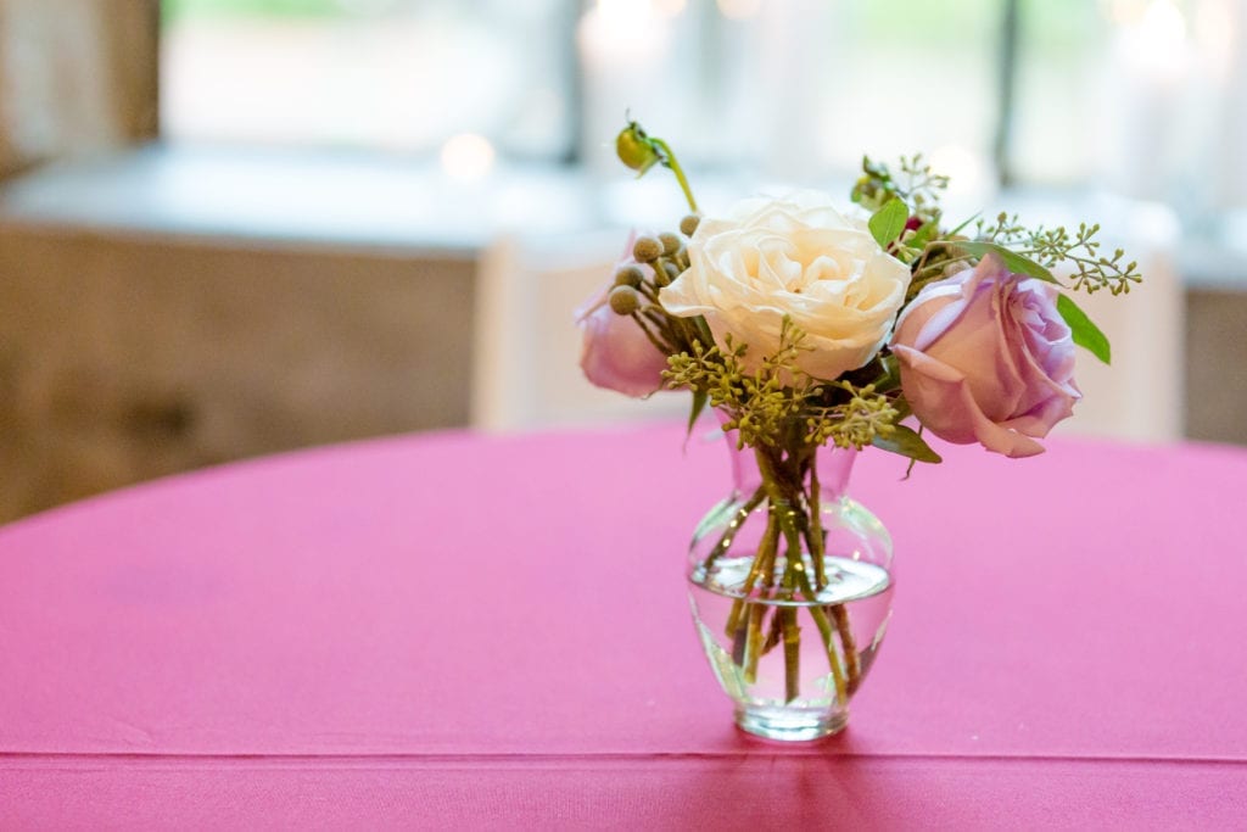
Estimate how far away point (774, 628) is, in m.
1.095
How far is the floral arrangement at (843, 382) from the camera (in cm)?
102.4
